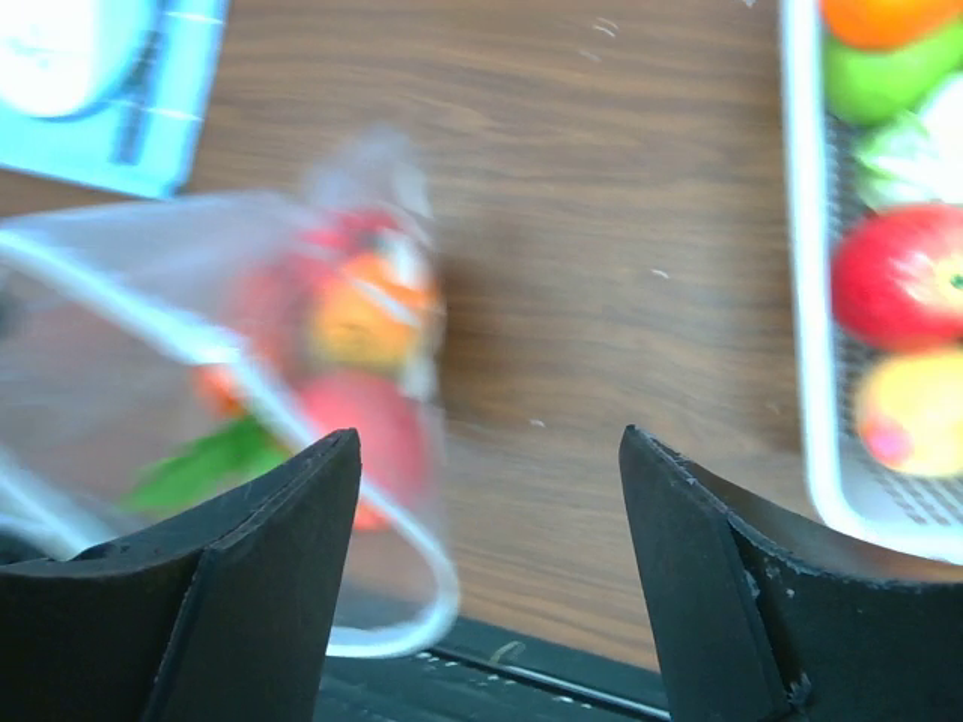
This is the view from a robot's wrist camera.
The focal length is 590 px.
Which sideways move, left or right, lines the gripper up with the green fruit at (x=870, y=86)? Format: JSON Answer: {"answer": "right"}
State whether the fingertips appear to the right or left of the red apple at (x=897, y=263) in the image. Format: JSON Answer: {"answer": "left"}
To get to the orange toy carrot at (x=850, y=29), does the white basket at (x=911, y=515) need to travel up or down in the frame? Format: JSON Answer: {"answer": "up"}
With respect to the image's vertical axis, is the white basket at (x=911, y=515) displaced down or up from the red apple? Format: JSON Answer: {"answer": "down"}
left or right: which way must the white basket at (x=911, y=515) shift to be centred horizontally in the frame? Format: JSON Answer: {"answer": "left"}
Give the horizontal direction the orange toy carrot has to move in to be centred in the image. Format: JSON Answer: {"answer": "left"}
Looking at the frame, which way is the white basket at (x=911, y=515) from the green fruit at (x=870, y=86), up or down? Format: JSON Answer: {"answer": "down"}
